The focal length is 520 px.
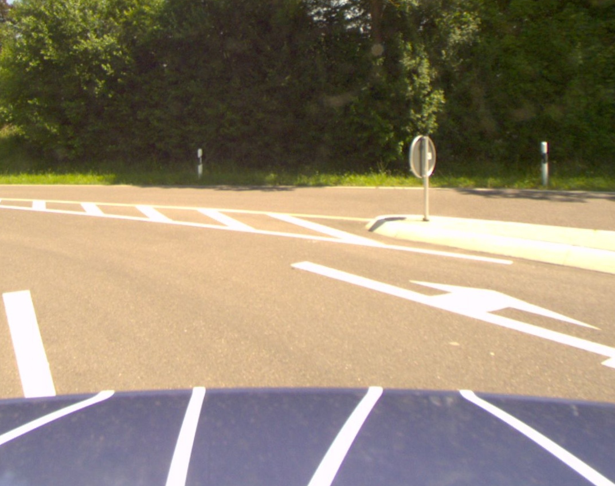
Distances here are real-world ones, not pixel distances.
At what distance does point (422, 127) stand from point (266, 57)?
5.48 meters

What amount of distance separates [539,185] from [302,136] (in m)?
7.21

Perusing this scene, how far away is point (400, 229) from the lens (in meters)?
8.22

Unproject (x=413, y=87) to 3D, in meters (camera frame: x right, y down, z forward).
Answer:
(2.98, -4.49, 15.47)

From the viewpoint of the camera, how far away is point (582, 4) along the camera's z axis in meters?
14.9

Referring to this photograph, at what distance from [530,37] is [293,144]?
765 cm

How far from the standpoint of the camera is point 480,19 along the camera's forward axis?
15686 mm

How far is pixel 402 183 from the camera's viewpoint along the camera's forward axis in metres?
14.2

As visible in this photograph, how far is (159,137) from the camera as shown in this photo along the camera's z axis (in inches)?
742

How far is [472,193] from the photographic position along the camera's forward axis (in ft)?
44.0

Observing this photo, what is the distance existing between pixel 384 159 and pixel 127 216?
28.5 ft

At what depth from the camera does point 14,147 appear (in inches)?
858

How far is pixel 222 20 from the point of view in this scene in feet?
55.5

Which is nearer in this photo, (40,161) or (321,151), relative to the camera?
(321,151)

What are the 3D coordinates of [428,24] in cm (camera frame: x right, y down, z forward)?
(399, -733, 1765)

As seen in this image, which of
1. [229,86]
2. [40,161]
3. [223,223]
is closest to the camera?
[223,223]

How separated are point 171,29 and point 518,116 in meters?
10.9

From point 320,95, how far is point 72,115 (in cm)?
987

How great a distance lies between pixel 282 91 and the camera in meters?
18.0

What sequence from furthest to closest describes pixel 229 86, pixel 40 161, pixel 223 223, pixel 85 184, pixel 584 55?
1. pixel 40 161
2. pixel 229 86
3. pixel 85 184
4. pixel 584 55
5. pixel 223 223

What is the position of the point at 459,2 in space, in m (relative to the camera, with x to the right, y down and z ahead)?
(4.75, -7.58, 16.61)

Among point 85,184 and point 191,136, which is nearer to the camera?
point 85,184

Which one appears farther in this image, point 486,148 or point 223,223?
point 486,148
